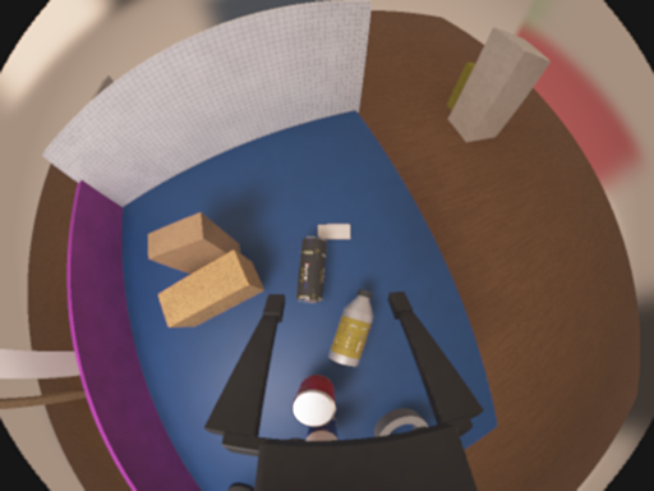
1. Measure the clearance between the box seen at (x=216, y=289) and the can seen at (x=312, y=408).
21 cm
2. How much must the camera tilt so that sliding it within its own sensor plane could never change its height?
16°
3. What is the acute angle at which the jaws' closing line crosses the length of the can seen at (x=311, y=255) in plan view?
85°
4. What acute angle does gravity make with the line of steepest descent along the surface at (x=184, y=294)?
90°
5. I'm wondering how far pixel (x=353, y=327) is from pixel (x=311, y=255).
16 cm
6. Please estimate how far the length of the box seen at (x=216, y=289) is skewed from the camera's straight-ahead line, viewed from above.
63°
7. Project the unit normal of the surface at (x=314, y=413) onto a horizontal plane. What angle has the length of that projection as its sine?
0°
